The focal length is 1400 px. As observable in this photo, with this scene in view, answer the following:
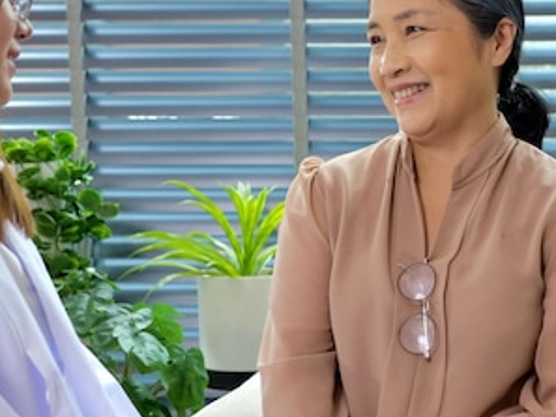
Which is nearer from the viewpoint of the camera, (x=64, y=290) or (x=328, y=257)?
(x=328, y=257)

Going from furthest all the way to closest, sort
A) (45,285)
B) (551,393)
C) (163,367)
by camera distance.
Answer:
(163,367) → (551,393) → (45,285)

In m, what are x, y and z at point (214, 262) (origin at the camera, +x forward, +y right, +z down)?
(3.57, -0.16, 0.14)

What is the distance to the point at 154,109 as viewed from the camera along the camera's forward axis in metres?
3.89

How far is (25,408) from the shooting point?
5.36 ft

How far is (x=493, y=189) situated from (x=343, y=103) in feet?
5.17

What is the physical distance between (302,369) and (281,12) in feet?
5.71

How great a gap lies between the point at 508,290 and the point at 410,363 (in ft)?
0.63

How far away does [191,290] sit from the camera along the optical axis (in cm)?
392

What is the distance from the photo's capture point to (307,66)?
3.81 metres

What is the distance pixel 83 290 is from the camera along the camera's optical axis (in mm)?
3586

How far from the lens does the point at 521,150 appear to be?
232cm

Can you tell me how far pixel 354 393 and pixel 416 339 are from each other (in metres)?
0.16

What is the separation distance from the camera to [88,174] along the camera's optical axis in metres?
3.79

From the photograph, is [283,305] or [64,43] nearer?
[283,305]

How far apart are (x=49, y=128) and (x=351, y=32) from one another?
898mm

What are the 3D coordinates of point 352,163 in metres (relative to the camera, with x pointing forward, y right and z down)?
(2.38, 0.13, -0.08)

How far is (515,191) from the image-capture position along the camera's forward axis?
7.37ft

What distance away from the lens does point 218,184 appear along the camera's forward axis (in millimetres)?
3904

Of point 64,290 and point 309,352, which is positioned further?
point 64,290

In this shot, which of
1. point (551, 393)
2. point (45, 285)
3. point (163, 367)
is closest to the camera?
point (45, 285)

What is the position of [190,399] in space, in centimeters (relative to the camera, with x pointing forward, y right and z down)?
(342, -21, 46)

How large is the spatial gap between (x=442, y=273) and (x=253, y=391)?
545 millimetres
